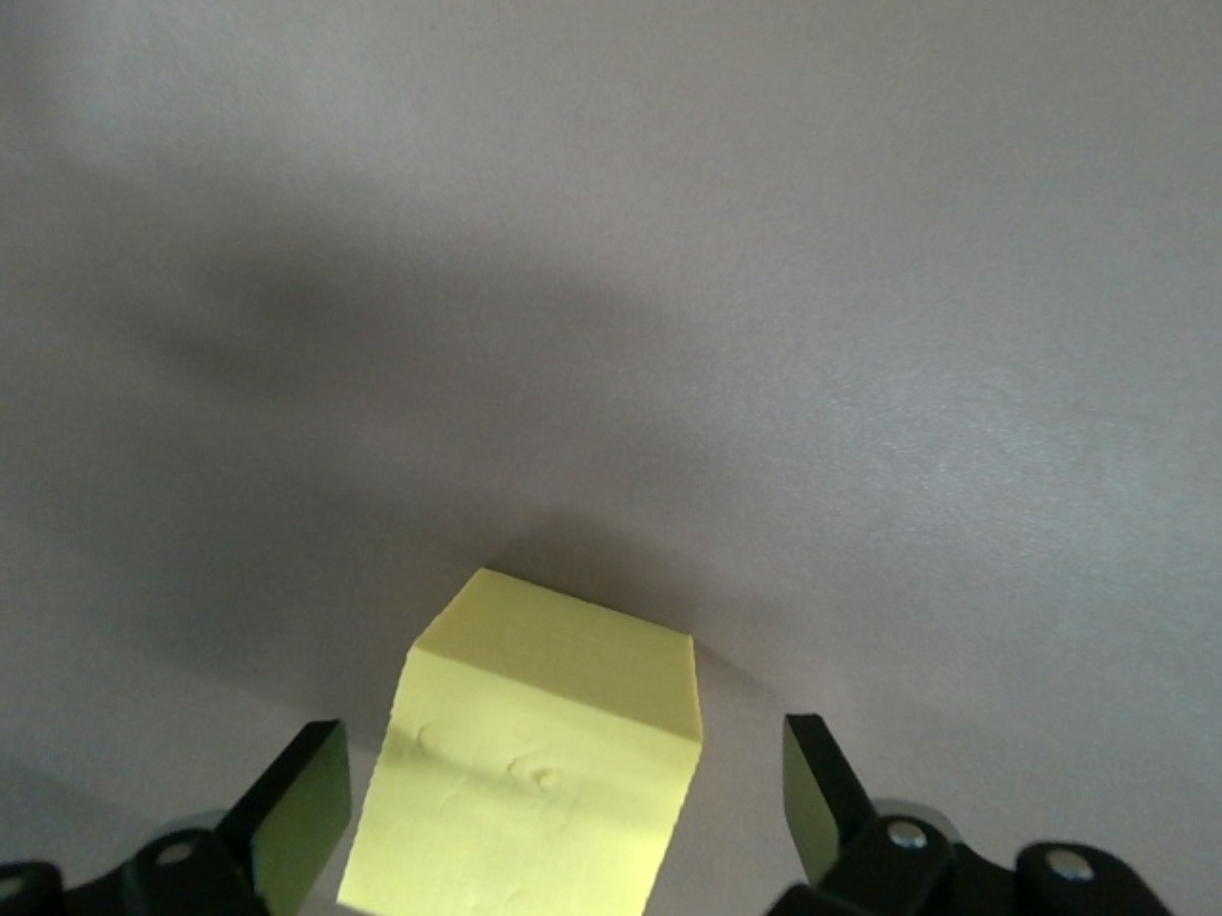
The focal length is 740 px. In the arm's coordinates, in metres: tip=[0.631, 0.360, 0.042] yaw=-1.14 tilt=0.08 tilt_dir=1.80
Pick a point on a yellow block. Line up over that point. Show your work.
Yellow block: at (541, 752)
Going straight down, the gripper lands at: (567, 729)
Error right in the picture: about -0.003 m
Error up in the picture: about 0.003 m
Picture right, in the arm's axes = (cos(yaw), sin(yaw)) = (cos(-1.14), sin(-1.14)) = (0.418, -0.909)
Picture up, in the arm's axes = (-sin(yaw), cos(yaw)) = (0.909, 0.418)
Move = error right * picture right + error up * picture up = -0.003 * (0.418, -0.909) + 0.003 * (0.909, 0.418) = (0.001, 0.004) m
Target = tip + move = (0.631, 0.360) + (0.001, 0.004) = (0.632, 0.364) m
Length of the move = sqrt(0.001^2 + 0.004^2) = 0.004 m
Lined up before the move (within 0.02 m)? 0.004 < 0.02, so yes
